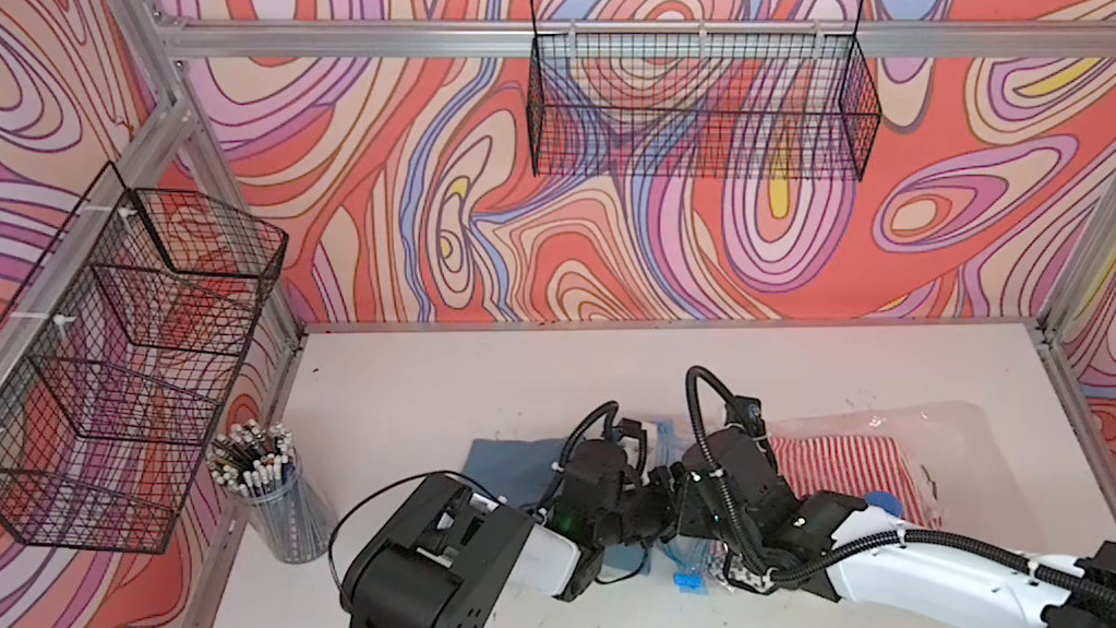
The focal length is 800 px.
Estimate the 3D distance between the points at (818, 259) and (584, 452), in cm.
54.5
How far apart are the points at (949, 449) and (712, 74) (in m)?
0.573
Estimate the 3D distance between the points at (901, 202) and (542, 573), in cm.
72.4
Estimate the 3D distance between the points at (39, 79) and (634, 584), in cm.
76.6
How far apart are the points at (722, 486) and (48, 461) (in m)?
0.605
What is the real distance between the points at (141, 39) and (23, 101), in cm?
20.1
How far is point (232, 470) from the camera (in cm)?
84.3
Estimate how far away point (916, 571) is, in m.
0.562
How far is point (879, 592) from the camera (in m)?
0.595
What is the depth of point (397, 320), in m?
1.259
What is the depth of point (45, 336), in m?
0.699
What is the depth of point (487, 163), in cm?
105.6
